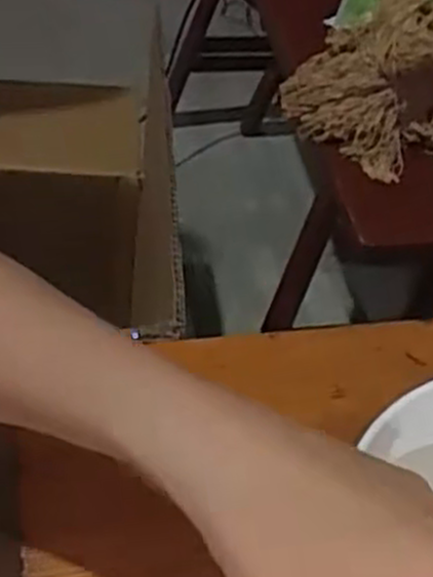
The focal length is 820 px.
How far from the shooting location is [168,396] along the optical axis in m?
0.26

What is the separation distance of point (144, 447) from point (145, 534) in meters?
0.19

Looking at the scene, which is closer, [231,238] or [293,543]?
[293,543]

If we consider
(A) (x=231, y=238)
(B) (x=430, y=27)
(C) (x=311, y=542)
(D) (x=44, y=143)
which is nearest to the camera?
(C) (x=311, y=542)

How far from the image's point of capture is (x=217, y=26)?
6.647 feet

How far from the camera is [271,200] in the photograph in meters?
1.73

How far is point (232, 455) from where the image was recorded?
241mm

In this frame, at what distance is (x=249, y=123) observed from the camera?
189.7cm

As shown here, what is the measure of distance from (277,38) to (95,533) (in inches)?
76.05

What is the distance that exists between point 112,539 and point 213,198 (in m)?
1.33

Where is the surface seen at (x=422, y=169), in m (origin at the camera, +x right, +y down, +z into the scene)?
(0.255, -0.146, 1.024)

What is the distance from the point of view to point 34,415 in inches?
10.98

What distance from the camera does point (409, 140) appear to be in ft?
3.34

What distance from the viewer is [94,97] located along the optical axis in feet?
3.85

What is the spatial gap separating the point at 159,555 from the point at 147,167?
71.0cm

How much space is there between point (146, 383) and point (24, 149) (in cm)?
87.2

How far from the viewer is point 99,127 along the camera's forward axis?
111.2 cm

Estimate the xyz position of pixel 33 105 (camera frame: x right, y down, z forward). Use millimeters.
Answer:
(-252, -251, 1150)

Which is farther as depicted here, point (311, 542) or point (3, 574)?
point (3, 574)

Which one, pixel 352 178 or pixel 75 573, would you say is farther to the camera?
pixel 352 178

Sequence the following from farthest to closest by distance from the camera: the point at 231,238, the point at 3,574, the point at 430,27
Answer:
the point at 231,238 > the point at 430,27 > the point at 3,574

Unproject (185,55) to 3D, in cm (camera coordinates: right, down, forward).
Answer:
(-6.5, -47.8, 173.1)

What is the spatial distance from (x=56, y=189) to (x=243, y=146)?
0.79m
